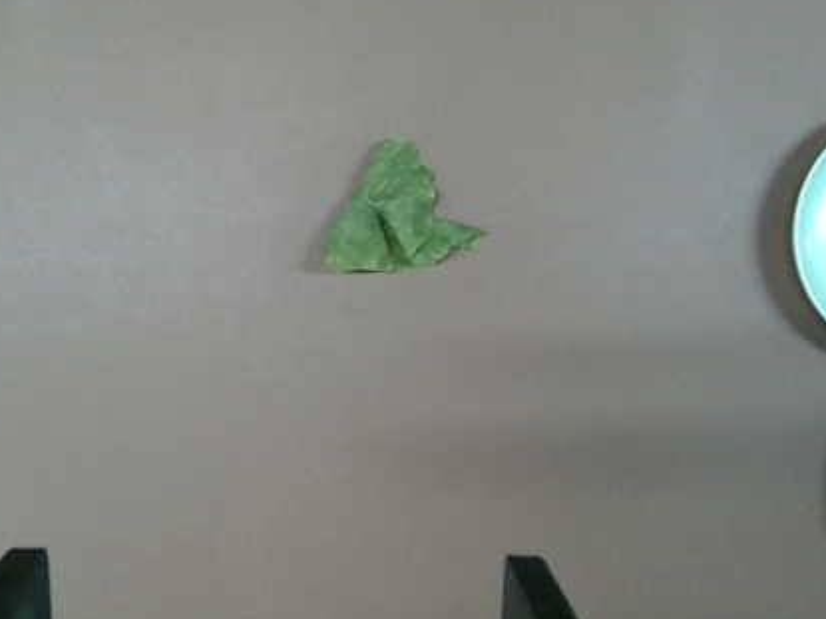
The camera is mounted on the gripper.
**Report the depth value at the lettuce.**
Maybe 58.7 cm.

**Is the tool tip left of the lettuce? True or false?**
True.

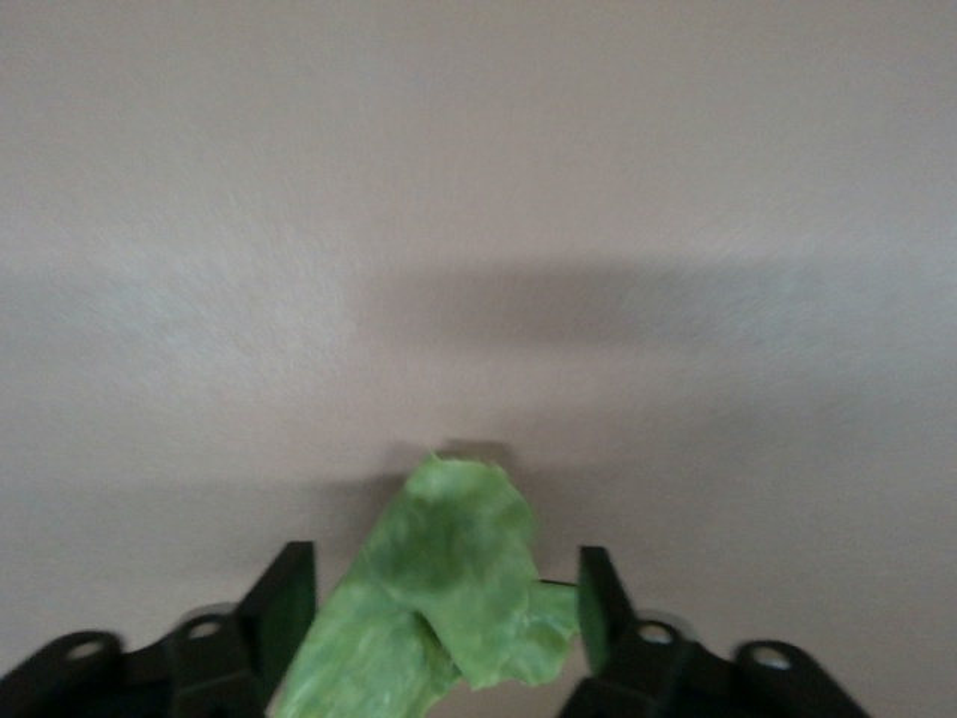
**Report the depth value at the lettuce.**
Maybe 18.1 cm.

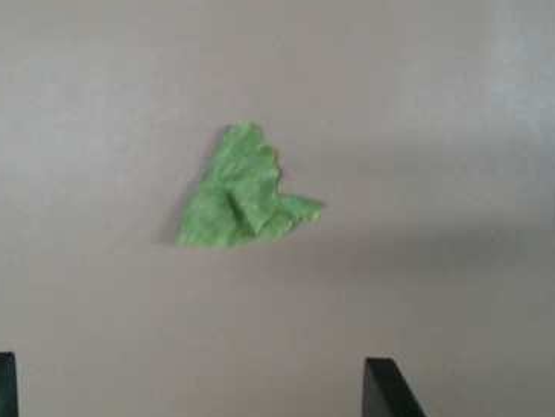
**Report the depth value at the lettuce.**
Maybe 49.4 cm.

